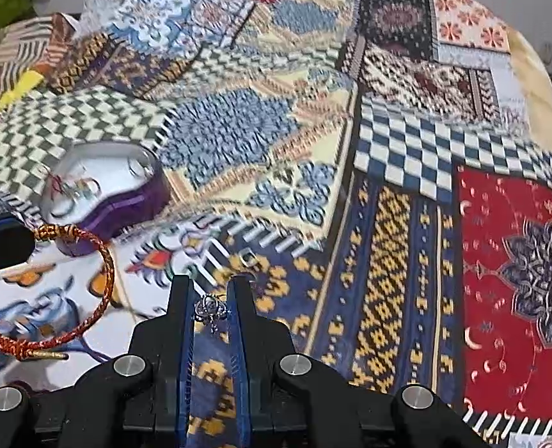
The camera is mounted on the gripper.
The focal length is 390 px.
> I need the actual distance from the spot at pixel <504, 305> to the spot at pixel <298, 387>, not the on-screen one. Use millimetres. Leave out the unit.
203
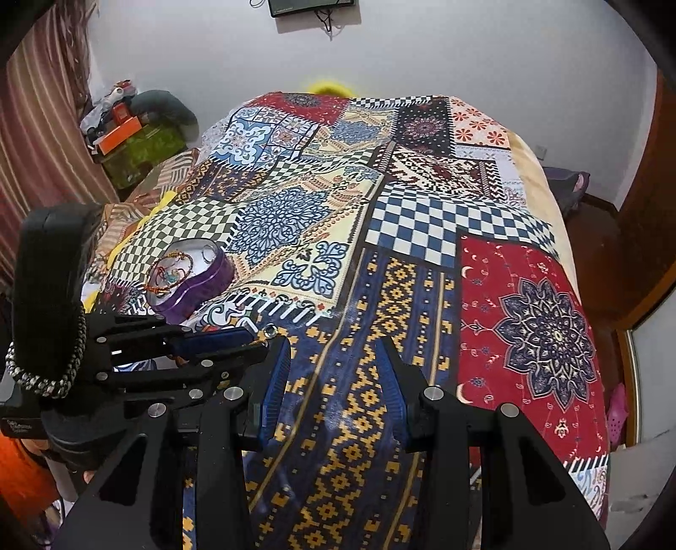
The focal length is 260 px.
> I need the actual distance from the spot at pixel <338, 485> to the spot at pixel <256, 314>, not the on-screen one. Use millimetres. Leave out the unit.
131
